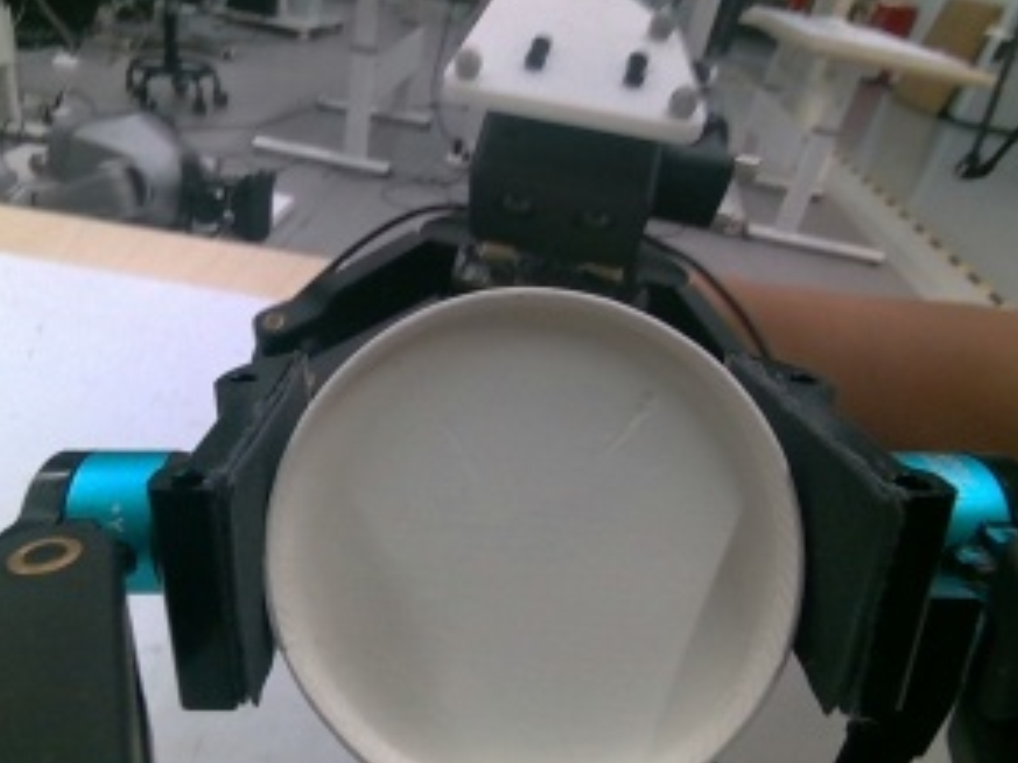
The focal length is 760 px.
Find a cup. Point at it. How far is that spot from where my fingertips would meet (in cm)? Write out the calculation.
Where the fingertips would meet: at (512, 451), depth ≈ 11.4 cm
Cup: at (533, 551), depth ≈ 8.4 cm
Ahead = object depth − fingertip depth = 8.4 − 11.4 = -3.0 cm
Right of the fingertips ≈ 0.0 cm
Down from the fingertips ≈ 0.9 cm
Distance = √(ahead² + right² + down²) = √((-3.0)² + 0.0² + 0.9²) = 3.1 cm
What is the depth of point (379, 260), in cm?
19.3
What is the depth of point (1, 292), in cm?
45.4
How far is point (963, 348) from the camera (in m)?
0.315
